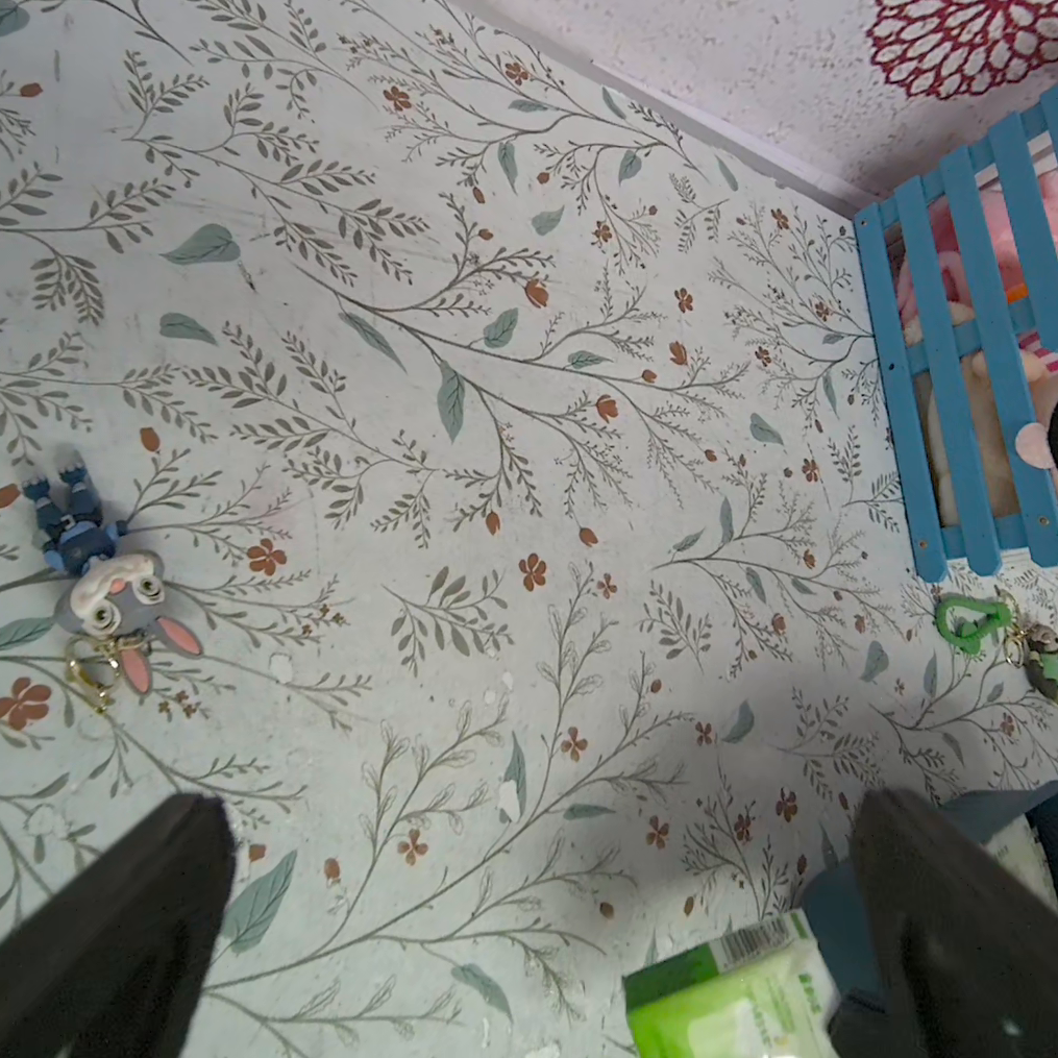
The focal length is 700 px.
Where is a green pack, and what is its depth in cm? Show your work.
Location: (738, 1000)
Endpoints: (625, 993), (833, 986)
Span in the image = sqrt((833 - 625)^2 + (993 - 986)^2) = 208 px
Actual span: about 7.5 cm
Depth = focal length * actual span / span in the image = 700 * 7.5 / 208 = 25.2 cm
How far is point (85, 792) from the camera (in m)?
0.243
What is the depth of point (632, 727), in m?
0.362
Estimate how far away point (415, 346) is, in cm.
36.2
